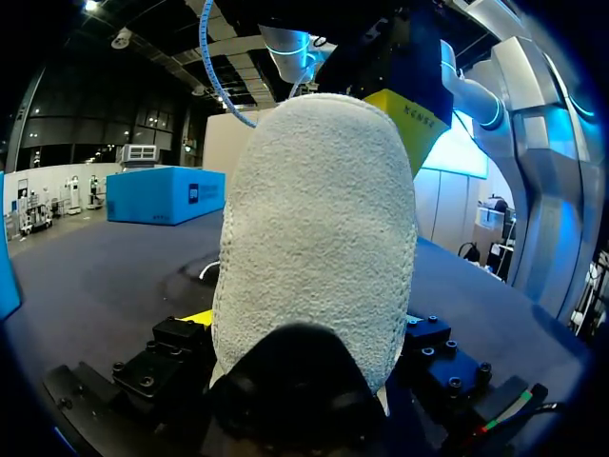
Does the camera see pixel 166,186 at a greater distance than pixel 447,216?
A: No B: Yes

A

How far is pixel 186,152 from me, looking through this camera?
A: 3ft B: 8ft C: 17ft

C

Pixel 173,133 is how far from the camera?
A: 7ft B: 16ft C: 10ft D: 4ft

B

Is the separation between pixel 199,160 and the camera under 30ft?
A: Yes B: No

A

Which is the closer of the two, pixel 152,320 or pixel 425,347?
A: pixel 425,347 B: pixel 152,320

A

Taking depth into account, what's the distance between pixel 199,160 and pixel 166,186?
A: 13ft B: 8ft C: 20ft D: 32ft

C

